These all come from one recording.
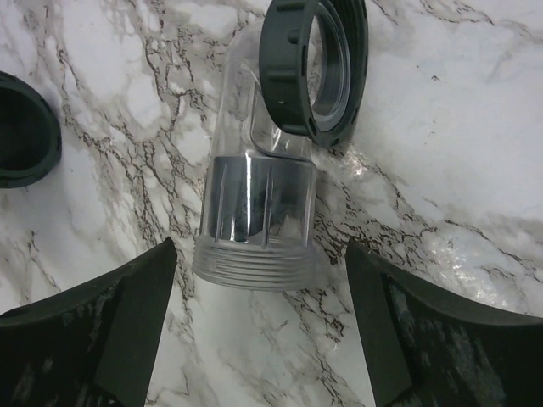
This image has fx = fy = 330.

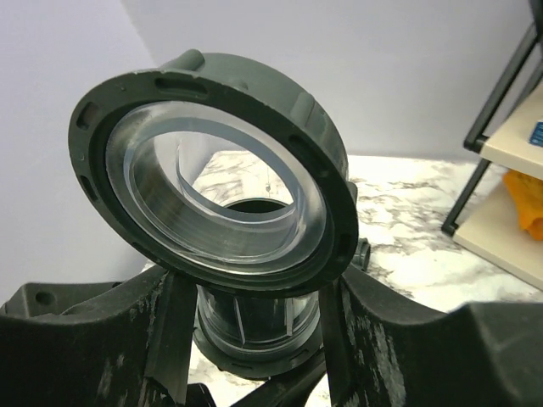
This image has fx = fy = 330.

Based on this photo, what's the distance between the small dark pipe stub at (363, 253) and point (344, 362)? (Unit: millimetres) 517 mm.
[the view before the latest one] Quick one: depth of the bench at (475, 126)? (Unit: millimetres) 153 mm.
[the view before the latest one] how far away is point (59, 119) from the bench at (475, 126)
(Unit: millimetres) 252 mm.
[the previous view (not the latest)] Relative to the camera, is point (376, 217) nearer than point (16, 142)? Yes.
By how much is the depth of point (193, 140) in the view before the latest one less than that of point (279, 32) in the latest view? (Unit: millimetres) 431 mm.
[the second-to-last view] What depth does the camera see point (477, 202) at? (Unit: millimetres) 154 mm.
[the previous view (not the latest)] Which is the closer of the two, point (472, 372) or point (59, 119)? Point (472, 372).
